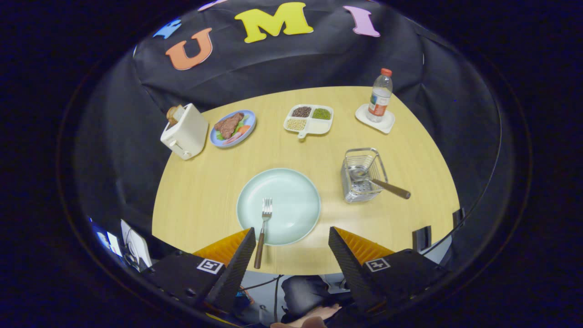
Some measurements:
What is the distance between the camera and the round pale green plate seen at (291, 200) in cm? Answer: The depth is 32.8 centimetres.
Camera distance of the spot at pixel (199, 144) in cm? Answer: Depth: 44.9 centimetres.
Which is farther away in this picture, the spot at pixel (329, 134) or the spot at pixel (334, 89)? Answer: I think the spot at pixel (334, 89).
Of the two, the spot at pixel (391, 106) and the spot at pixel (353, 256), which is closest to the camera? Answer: The spot at pixel (353, 256), I think.
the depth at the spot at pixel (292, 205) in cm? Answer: The camera is 32.0 centimetres from the spot at pixel (292, 205).
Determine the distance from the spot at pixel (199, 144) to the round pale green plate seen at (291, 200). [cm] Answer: Roughly 40.9 centimetres.
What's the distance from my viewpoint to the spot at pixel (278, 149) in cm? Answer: Its depth is about 42.9 centimetres.
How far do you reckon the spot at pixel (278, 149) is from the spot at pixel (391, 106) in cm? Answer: That's roughly 51.7 centimetres.
